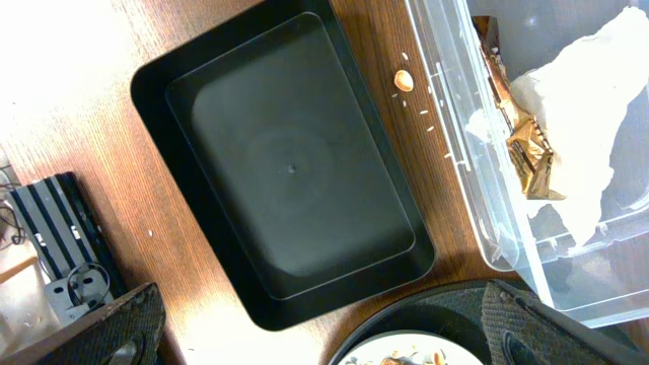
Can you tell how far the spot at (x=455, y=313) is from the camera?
34.4 centimeters.
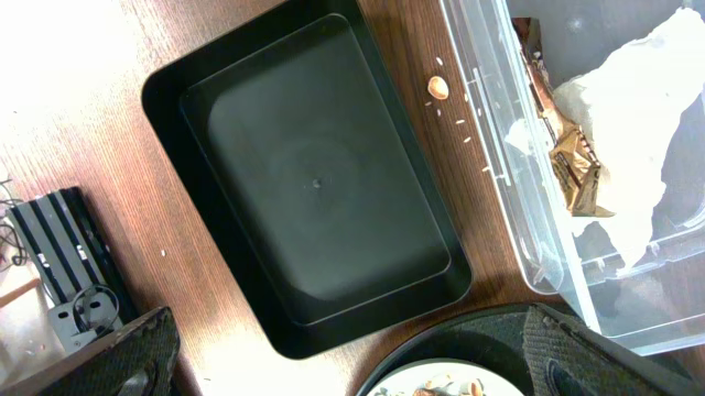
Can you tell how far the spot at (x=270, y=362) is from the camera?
36.5 centimeters.
